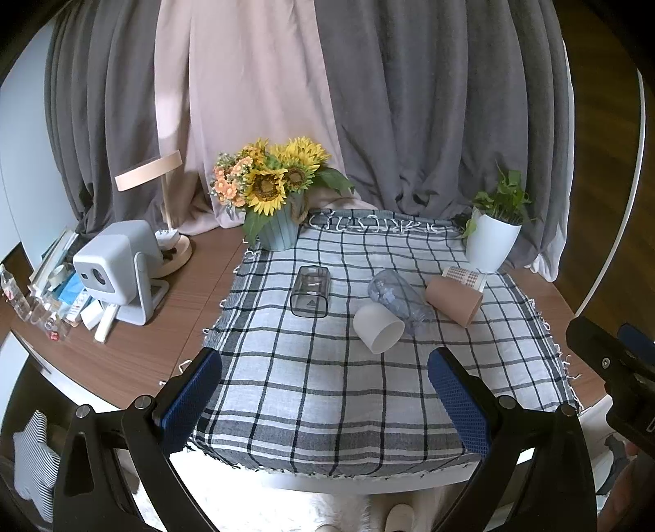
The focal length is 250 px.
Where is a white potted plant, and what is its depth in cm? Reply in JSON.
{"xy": [499, 215], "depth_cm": 50.6}
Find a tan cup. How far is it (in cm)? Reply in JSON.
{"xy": [446, 294], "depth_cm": 43.5}
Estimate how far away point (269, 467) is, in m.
0.272
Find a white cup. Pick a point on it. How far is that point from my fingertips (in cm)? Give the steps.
Where the fingertips would meet: at (323, 343), depth ≈ 13.1 cm
White cup: at (376, 324), depth ≈ 36.9 cm
Ahead = object depth - fingertip depth = 36.9 - 13.1 = 23.8 cm
Right of the fingertips ≈ 7.9 cm
Down from the fingertips ≈ 3.5 cm
Distance = √(ahead² + right² + down²) = √(23.8² + 7.9² + 3.5²) = 25.3 cm
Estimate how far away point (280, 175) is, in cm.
42.1
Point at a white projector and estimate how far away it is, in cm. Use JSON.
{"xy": [117, 264], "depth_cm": 33.6}
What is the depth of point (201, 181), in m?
0.693
